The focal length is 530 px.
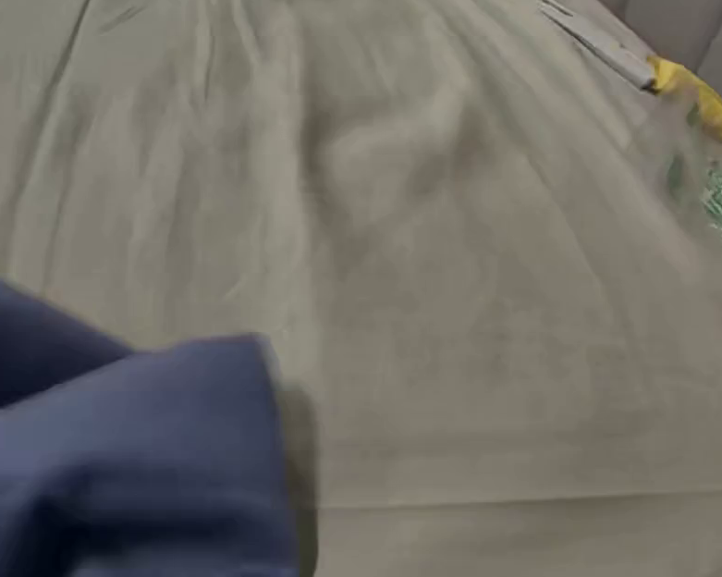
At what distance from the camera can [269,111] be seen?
188 millimetres

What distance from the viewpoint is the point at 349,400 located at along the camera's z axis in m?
0.128

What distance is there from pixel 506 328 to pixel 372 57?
146mm

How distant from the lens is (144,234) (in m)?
0.135

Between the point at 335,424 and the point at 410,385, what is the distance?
2.5 centimetres

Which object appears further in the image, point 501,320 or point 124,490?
point 501,320

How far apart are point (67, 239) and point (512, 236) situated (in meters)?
0.149

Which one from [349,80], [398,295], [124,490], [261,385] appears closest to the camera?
[124,490]

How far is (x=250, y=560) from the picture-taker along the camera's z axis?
0.085 m

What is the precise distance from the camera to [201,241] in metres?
0.140

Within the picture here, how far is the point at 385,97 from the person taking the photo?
0.221 meters

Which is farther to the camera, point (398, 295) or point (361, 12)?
point (361, 12)

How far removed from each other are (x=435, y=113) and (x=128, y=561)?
208 mm

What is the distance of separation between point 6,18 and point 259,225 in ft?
0.558

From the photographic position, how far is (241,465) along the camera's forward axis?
0.091 metres

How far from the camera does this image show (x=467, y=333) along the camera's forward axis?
0.156m

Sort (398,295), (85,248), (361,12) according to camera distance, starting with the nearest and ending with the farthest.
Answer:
1. (85,248)
2. (398,295)
3. (361,12)

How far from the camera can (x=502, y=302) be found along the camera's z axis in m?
0.170

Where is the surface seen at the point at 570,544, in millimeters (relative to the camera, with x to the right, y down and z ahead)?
(63, 64, 130)

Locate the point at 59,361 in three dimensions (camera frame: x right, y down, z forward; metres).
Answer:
(-0.061, 0.014, 0.095)

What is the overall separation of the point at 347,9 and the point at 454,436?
0.235 m

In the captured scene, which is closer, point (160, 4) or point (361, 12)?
point (160, 4)

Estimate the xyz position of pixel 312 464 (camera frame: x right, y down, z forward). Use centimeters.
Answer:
(-1.0, 3.9, 11.4)
